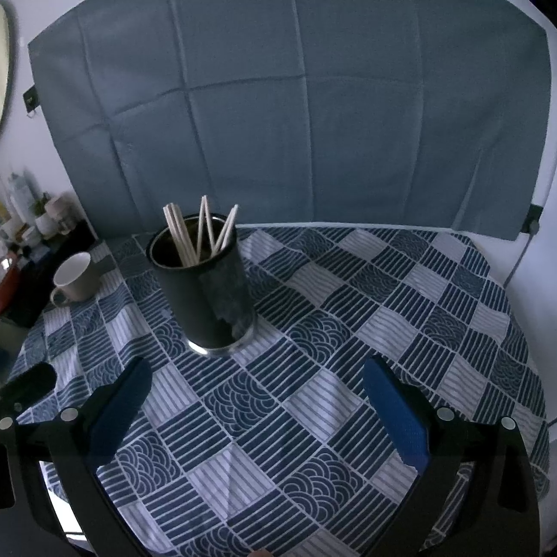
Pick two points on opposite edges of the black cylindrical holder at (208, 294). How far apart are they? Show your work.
Actual span ~ 9.8 cm
Edges: (166, 298), (246, 279)
Span in pixels = sqrt((246 - 166)**2 + (298 - 279)**2) = 82 px
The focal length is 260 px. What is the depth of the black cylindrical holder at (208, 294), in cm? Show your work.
Distance = focal length * actual span / span in pixels = 260 * 9.8 / 82 = 31.1 cm
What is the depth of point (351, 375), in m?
0.316
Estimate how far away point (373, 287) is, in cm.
41.5
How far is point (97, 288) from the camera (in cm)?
49.4
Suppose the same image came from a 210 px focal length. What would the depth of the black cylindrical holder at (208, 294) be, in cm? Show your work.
Distance = focal length * actual span / span in pixels = 210 * 9.8 / 82 = 25.1 cm
